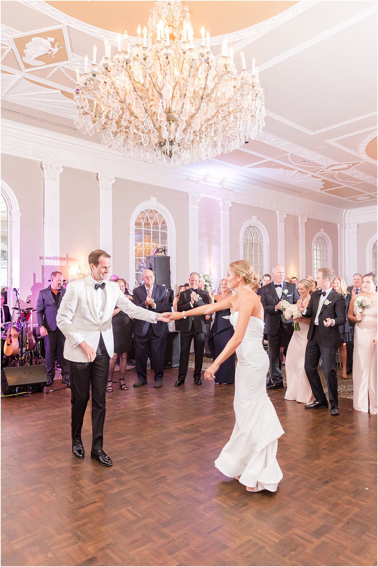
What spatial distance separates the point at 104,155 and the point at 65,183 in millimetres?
1240

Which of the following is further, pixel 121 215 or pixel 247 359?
pixel 121 215

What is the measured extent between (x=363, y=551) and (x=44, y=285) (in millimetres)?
7224

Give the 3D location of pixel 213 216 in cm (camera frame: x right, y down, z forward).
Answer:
(74, -201, 1173)

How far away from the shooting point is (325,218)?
15.9m

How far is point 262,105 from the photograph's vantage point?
4652 mm

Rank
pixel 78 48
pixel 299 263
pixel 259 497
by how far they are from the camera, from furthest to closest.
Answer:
pixel 299 263 > pixel 78 48 > pixel 259 497

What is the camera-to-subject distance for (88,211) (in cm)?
895

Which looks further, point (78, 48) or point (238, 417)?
point (78, 48)

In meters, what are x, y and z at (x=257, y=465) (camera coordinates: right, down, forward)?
(0.53, 1.39, 3.03)

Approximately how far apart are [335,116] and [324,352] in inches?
201

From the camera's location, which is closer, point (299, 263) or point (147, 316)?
point (147, 316)

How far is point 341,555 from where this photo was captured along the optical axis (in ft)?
7.57

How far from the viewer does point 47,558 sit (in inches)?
90.3

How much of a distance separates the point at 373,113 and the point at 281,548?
25.2 ft

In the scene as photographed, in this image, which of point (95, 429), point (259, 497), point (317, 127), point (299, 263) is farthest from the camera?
point (299, 263)

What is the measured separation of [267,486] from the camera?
300 centimetres

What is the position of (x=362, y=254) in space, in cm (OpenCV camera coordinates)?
(730, -120, 1659)

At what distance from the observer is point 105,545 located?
2.40 m

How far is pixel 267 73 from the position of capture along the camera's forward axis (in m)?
6.20

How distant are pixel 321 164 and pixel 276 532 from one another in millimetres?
9890

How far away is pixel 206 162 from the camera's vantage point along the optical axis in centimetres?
1030

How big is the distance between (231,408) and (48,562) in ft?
10.4
